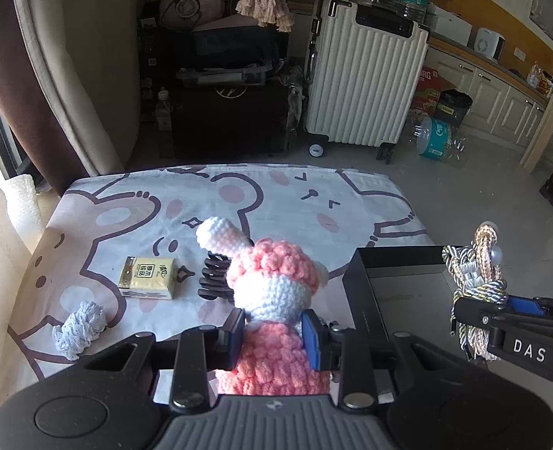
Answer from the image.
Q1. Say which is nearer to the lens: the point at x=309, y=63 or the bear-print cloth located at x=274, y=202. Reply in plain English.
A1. The bear-print cloth located at x=274, y=202 is in front.

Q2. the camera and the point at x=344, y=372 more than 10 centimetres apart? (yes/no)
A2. no

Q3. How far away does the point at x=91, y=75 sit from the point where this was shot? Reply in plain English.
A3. Close to 40.9 centimetres.

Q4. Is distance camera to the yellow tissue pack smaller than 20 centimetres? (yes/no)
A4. no

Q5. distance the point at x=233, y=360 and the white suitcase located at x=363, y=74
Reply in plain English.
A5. Around 89.9 centimetres, point to point.

